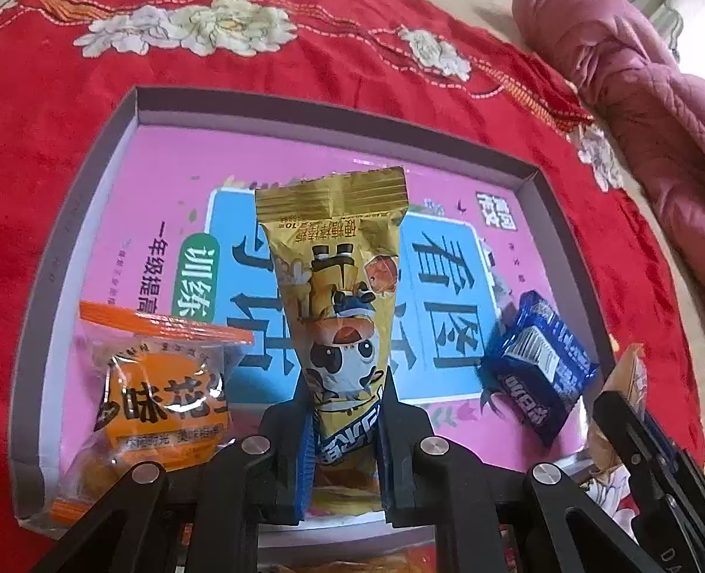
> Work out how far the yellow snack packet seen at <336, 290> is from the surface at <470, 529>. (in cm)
6.0 centimeters
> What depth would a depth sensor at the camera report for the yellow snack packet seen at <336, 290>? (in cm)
8.7 centimeters
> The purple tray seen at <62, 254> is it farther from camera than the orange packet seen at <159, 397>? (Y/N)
Y
